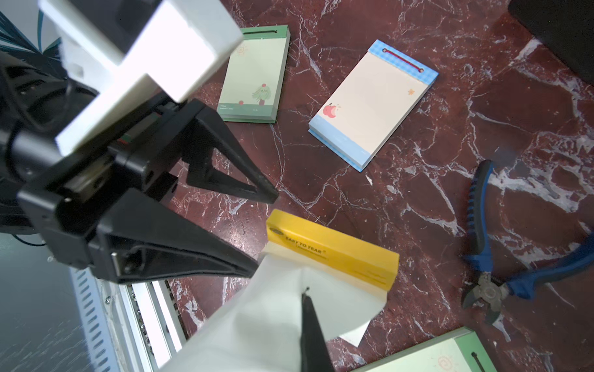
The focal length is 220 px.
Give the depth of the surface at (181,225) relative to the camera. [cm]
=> I'd say 11 cm.
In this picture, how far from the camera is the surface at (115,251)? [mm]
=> It's about 102 mm away.
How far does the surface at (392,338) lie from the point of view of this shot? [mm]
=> Its depth is about 235 mm.
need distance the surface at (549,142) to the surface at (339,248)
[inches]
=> Around 11 in.
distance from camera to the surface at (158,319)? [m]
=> 0.30 m.
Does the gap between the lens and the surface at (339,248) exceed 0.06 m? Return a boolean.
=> true
